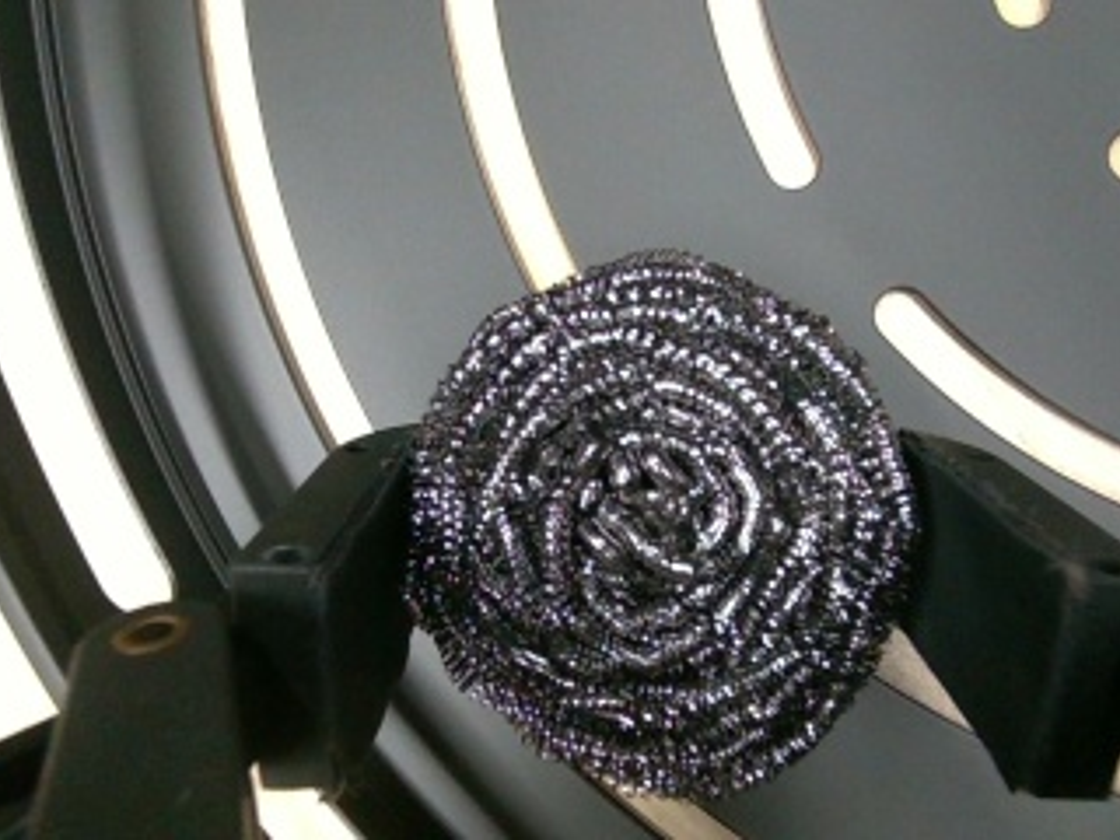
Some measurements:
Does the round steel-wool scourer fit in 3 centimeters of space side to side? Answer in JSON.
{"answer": false}
